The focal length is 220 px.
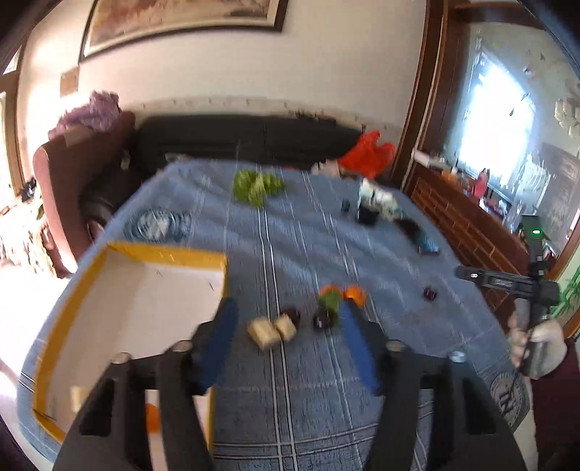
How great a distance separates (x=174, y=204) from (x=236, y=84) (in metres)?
1.402

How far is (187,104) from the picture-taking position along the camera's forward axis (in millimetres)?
1354

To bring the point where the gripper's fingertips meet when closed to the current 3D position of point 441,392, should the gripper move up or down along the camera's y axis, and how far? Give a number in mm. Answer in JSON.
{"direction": "down", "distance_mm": 21}

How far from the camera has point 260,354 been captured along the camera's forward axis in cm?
24.9

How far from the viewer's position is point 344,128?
1485mm

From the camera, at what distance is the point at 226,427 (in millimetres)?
166

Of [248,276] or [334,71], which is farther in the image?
[334,71]

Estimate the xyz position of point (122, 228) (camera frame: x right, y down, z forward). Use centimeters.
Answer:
(-34.6, -3.4, 37.0)

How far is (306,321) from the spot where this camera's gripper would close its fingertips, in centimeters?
18.7

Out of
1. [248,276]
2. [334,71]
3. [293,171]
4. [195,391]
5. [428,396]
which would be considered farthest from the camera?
[334,71]

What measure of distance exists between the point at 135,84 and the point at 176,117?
23.48 inches

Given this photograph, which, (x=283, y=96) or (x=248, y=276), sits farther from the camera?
(x=283, y=96)

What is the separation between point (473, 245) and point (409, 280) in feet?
2.622

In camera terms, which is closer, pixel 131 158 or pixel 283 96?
pixel 131 158

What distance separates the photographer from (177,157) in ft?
4.175

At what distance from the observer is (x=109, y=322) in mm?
218

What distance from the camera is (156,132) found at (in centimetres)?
124.8

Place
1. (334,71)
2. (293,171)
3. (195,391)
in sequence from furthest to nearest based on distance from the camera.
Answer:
(334,71) > (293,171) > (195,391)

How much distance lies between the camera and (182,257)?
12.47 inches

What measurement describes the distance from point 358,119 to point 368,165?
0.683 m

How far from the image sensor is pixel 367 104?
1515 mm

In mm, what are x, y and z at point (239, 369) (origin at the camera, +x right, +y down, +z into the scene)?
(-58, 147, 228)

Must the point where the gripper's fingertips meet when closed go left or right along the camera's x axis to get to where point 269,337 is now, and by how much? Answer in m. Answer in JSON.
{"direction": "left", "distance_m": 0.022}

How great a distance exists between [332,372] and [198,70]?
6.270ft

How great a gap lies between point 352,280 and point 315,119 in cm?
150.7

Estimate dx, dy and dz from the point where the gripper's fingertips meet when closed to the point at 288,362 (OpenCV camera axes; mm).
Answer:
(-1, 110, 115)

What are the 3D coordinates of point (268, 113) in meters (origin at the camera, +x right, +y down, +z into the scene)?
(-0.158, -1.004, 1.502)
